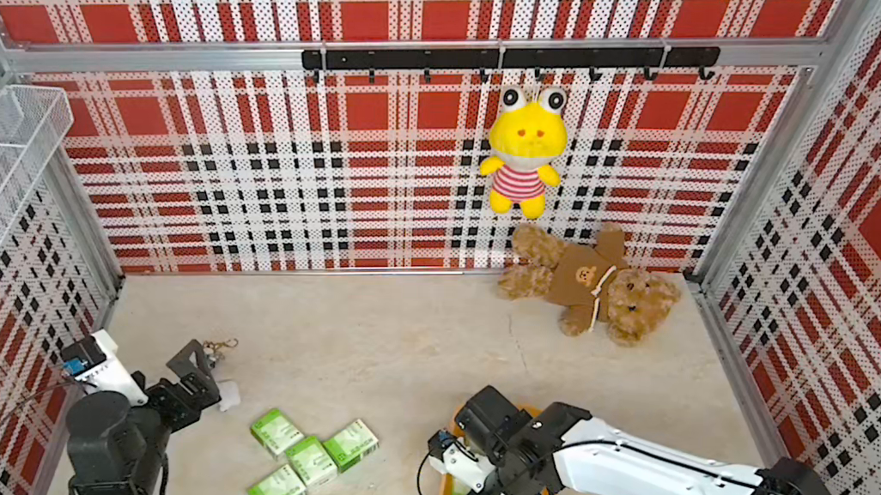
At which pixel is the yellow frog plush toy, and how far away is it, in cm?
(520, 172), 99.9 cm
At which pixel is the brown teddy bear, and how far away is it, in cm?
(594, 286), 111.2 cm
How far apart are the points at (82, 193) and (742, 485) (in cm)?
109.8
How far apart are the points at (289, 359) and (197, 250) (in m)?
0.32
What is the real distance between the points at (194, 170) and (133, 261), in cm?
27.2
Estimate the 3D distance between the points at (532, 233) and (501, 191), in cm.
15.4
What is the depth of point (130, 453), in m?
0.59
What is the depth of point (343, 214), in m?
1.19
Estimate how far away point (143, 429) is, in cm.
65.4
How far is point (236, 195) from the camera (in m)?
1.15
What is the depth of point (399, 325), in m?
1.16
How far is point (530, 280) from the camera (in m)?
1.13
